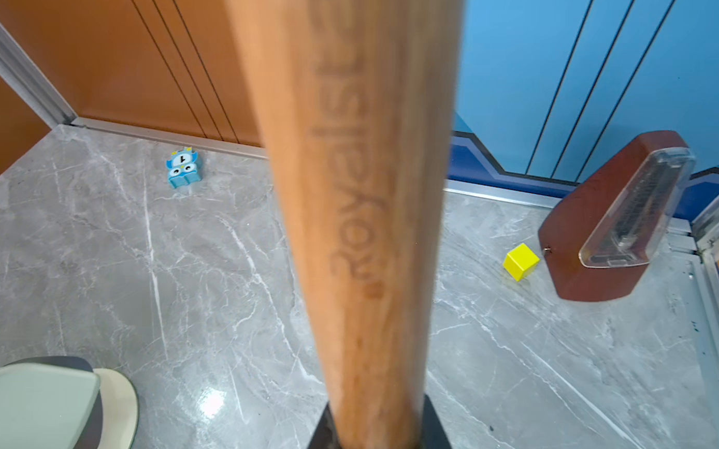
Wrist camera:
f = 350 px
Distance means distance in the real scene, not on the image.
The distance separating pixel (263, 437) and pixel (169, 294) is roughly 229 millimetres.
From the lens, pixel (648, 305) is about 413 millimetres away.
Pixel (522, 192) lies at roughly 534 millimetres from the camera.
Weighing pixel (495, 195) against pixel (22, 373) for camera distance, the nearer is pixel (22, 373).
